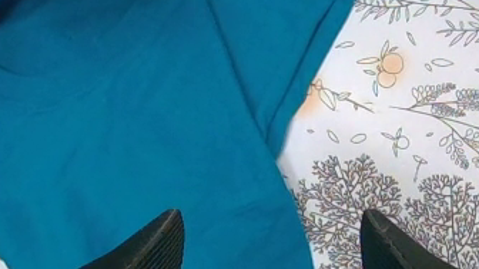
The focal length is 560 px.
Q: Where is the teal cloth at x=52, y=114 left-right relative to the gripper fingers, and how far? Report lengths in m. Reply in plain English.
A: Something like 0.123 m to the left.
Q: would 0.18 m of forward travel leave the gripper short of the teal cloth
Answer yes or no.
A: no
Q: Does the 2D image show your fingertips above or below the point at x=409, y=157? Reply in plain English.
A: In the 2D image, the fingertips are below the point at x=409, y=157.
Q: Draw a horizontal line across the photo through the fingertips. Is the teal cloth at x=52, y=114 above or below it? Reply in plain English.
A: The teal cloth at x=52, y=114 appears above the fingertips in the photo.
